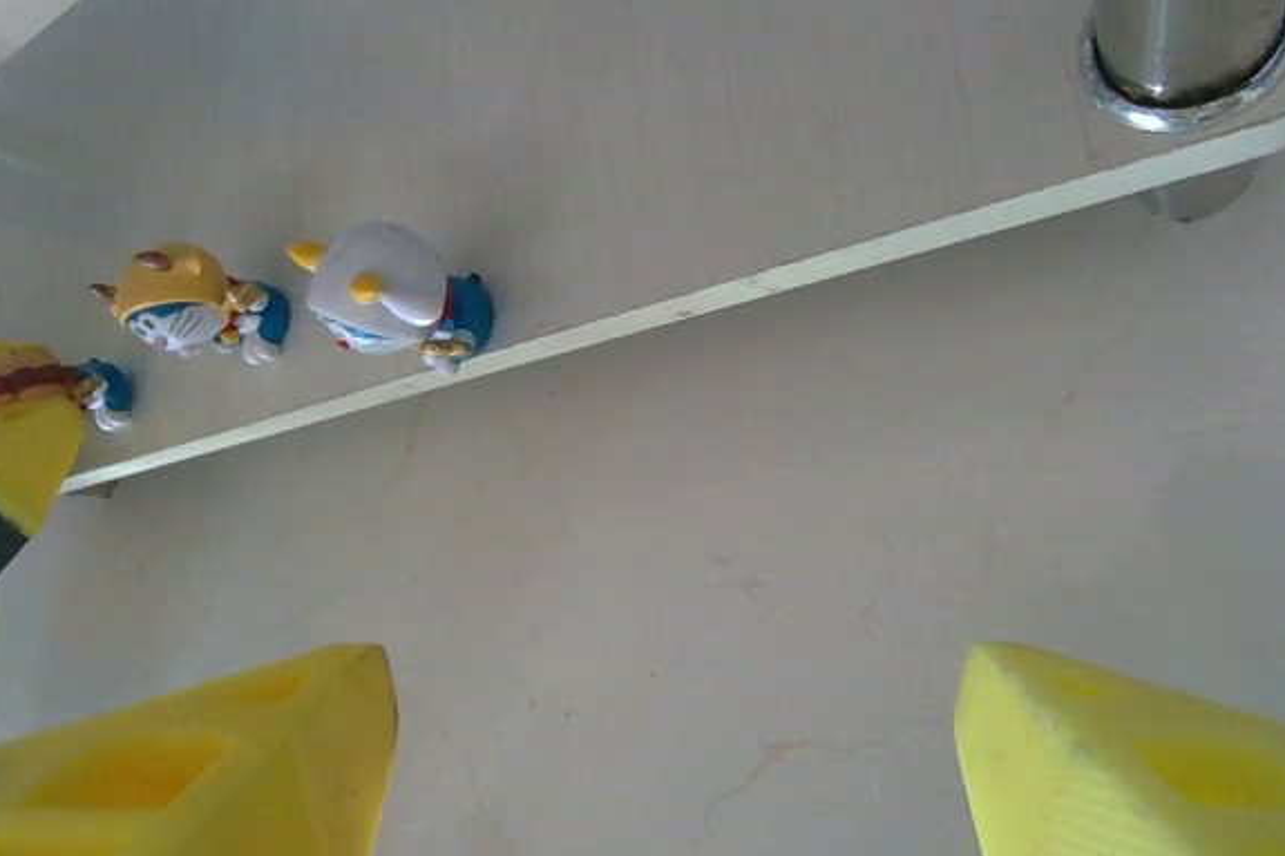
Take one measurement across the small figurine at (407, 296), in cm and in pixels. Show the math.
Physical span: about 4.2 cm
Edge pixels: (310, 272), (492, 317)
Span in the image = sqrt((492 - 310)^2 + (317 - 272)^2) = 187 px
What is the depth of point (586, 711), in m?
0.26
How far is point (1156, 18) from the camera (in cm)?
12.1
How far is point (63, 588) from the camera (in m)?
0.43
